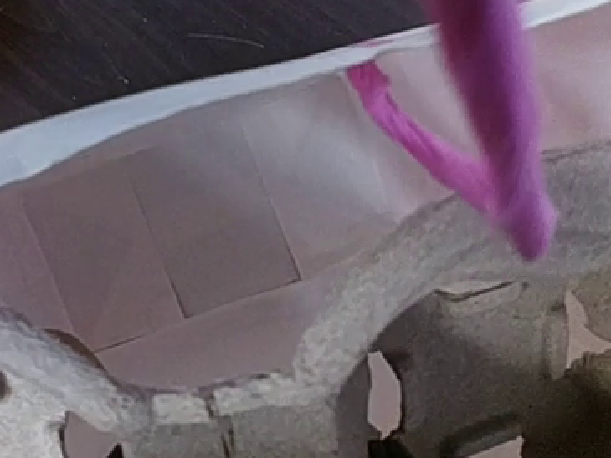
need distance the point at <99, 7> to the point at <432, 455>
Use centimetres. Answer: 39.5 centimetres
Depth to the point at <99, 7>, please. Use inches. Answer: 15.1 inches
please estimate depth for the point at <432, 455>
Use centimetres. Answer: 10.1 centimetres
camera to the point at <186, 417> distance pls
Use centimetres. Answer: 6.6 centimetres
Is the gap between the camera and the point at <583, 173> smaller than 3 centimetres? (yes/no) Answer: no
